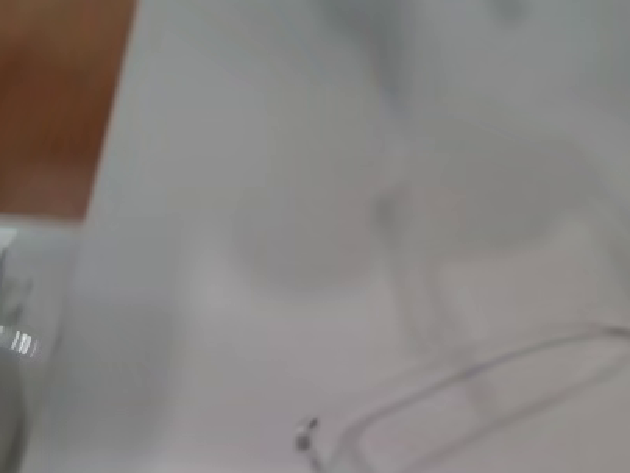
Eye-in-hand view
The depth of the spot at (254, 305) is 37.9 centimeters.
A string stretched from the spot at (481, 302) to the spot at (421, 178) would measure 5.8 centimeters.
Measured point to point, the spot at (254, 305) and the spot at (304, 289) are 2.1 centimeters apart.
